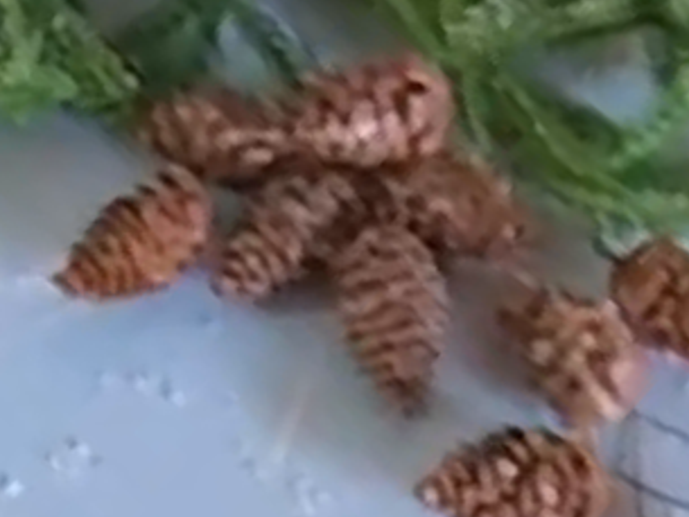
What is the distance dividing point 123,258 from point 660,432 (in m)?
0.117

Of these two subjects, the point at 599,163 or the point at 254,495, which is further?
the point at 599,163

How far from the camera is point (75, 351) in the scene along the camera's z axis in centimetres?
35.3

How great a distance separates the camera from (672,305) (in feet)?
1.173

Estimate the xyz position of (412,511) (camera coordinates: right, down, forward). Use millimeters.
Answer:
(13, 50, 344)

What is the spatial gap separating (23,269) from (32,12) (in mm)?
58

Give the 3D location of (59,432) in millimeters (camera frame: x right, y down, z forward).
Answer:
(-58, 36, 343)

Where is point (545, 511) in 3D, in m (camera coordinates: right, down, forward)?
(0.038, 0.048, 0.332)

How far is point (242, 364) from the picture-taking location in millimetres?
359

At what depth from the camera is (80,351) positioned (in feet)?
1.158

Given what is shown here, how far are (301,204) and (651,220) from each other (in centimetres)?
7.6

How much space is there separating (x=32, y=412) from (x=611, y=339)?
0.118 meters

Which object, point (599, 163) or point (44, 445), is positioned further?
point (599, 163)

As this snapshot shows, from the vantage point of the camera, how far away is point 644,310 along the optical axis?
1.172 ft

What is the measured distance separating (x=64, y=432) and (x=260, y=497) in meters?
0.042

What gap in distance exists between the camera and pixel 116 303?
36.1 cm

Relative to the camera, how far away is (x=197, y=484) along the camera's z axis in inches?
13.45

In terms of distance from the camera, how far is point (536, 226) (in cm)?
37.2

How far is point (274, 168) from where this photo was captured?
1.195 feet

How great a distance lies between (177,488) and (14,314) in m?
0.052
